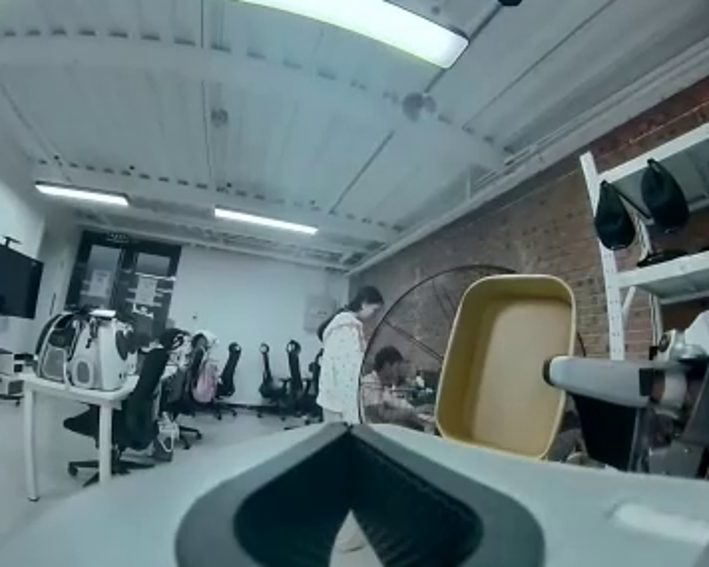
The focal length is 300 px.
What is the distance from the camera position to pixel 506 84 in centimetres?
166.3

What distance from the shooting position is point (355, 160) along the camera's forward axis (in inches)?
105.95

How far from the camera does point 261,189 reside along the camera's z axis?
3345mm

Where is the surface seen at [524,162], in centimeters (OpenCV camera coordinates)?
(126.5, -89.3, 195.6)

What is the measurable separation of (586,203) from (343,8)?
1784 mm

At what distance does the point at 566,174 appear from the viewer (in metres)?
1.766

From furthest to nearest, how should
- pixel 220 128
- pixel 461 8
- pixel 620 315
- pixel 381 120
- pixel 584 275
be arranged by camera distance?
pixel 220 128
pixel 381 120
pixel 584 275
pixel 461 8
pixel 620 315

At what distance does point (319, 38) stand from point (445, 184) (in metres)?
1.923

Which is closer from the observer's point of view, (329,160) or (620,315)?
(620,315)

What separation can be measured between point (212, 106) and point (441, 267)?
257.2 cm

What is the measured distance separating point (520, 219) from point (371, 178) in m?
1.531

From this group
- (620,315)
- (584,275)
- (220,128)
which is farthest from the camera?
(220,128)

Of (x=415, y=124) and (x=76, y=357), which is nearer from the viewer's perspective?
(x=76, y=357)

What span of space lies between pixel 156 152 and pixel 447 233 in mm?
3141

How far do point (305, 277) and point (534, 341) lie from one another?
4616 millimetres

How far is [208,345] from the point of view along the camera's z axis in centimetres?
284.4

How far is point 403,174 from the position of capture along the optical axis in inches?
113.03

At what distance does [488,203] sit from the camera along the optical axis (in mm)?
2493

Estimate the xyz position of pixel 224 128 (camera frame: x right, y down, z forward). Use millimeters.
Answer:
(-1127, -1345, 2280)

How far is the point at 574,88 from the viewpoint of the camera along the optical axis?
1552 mm

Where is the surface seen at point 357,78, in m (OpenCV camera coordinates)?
(0.025, -1.378, 1.766)

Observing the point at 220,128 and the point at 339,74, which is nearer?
the point at 339,74

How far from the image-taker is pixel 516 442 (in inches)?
8.47
